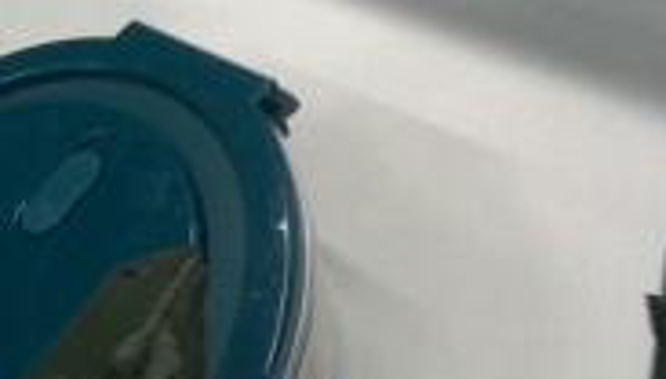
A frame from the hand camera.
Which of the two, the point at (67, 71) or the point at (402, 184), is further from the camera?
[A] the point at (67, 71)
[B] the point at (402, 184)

[B]

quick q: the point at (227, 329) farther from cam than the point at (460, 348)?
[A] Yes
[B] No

[B]

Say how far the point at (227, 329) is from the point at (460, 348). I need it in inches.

3 in

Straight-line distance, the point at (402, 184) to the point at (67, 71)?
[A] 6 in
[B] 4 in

[B]

